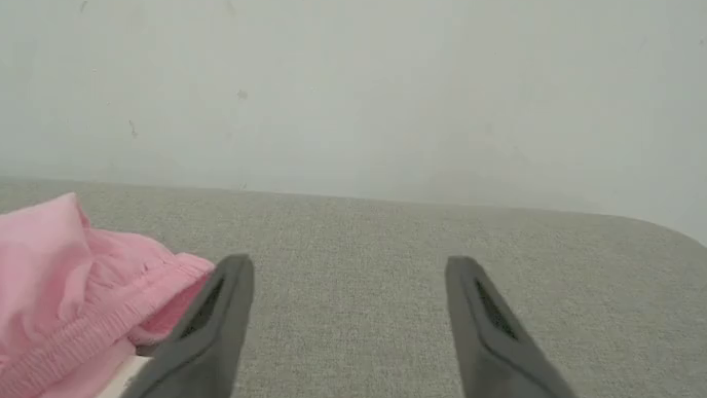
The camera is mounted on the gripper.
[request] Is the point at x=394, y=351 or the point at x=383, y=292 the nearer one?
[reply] the point at x=394, y=351
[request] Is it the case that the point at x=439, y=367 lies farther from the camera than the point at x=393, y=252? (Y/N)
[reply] N
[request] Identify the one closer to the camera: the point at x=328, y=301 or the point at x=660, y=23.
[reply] the point at x=328, y=301
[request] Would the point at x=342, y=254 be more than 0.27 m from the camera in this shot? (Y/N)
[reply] Y
